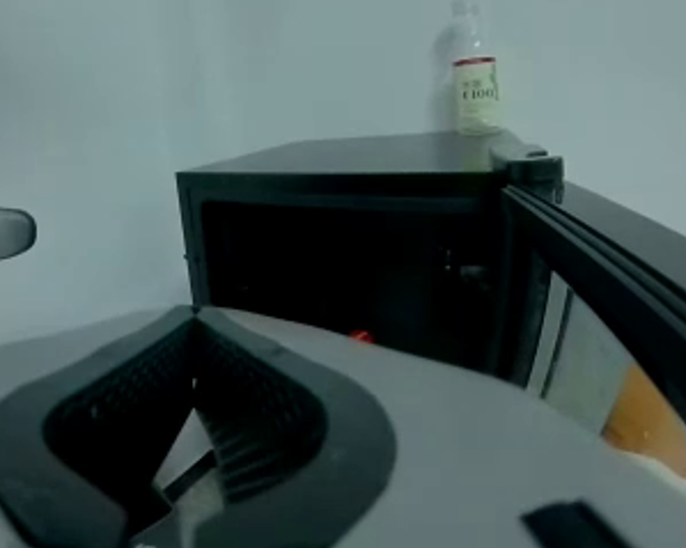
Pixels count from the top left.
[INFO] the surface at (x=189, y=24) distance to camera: 59.1 centimeters
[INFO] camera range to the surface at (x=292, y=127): 67.6 centimeters
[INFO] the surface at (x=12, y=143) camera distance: 37.7 centimeters
